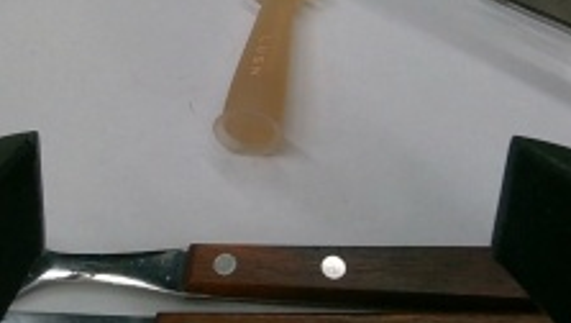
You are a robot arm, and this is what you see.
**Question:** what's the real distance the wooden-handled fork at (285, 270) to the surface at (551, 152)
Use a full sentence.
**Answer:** Measured point to point, the wooden-handled fork at (285, 270) and the surface at (551, 152) are 7.0 centimetres apart.

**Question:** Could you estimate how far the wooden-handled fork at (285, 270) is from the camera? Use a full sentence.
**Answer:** From the viewpoint of this photo, the wooden-handled fork at (285, 270) is 14.0 centimetres away.

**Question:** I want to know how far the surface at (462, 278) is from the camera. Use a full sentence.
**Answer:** Seen from the camera, the surface at (462, 278) lies at a depth of 13.9 centimetres.

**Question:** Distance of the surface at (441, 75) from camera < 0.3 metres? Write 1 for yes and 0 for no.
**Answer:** 1

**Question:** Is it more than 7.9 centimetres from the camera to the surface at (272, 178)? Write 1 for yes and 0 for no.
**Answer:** 1

